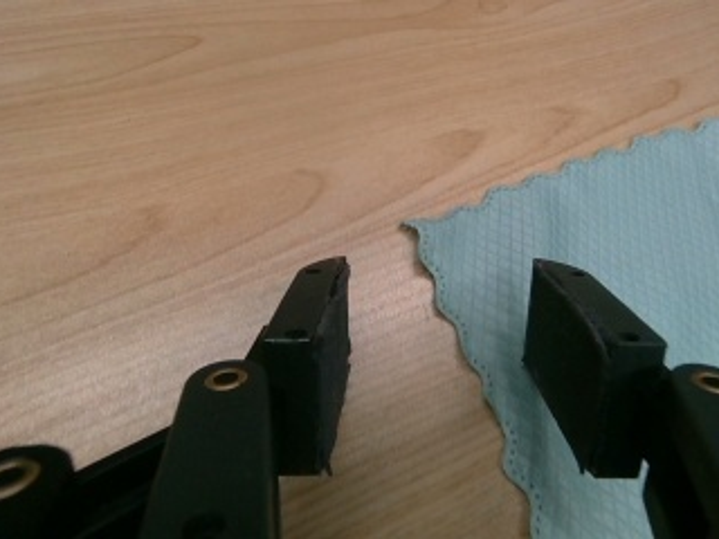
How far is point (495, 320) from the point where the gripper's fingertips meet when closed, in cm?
1.7

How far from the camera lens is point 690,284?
0.126 metres

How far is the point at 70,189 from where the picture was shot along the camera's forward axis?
126mm

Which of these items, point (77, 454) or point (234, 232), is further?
point (234, 232)

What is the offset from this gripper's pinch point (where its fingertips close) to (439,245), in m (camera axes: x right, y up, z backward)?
(0.004, 0.014, -0.013)

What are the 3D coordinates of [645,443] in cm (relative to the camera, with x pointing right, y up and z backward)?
(4.2, -2.5, -6.8)

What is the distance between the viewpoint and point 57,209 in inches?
4.84

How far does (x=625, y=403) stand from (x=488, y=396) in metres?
0.042

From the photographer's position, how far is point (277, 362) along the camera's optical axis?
0.071 metres

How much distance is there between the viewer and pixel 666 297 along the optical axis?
0.123 m

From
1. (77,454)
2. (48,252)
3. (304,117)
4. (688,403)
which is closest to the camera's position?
(688,403)

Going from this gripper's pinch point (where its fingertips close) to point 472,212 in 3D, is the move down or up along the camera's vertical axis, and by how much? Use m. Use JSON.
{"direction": "up", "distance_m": 0.023}

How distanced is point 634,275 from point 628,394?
2.78 inches

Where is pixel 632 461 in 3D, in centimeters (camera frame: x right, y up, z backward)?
(4.1, -2.9, -7.0)

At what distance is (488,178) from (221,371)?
0.097m

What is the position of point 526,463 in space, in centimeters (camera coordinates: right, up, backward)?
(3.6, -4.1, -10.1)

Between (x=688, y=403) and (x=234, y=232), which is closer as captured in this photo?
(x=688, y=403)

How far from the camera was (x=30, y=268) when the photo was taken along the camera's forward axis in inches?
4.53

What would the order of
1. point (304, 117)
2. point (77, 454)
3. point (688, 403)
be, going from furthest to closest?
point (304, 117) → point (77, 454) → point (688, 403)

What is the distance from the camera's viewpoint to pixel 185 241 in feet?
0.398

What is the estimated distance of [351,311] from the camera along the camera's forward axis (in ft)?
0.379

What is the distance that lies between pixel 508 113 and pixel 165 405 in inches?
4.98

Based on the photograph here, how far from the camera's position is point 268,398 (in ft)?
0.213

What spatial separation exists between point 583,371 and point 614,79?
135mm

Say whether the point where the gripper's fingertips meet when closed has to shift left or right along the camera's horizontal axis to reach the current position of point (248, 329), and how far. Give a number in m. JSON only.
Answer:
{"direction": "left", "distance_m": 0.042}

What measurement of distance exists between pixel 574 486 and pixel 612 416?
1.59 inches

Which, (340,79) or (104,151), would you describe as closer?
(104,151)
